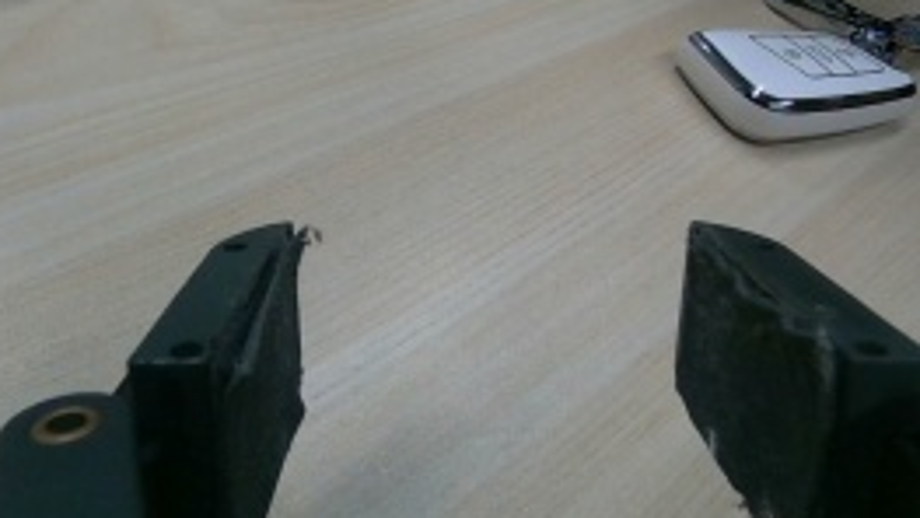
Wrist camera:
* **the fob located at [788, 85] real-world length:** 7.0 cm
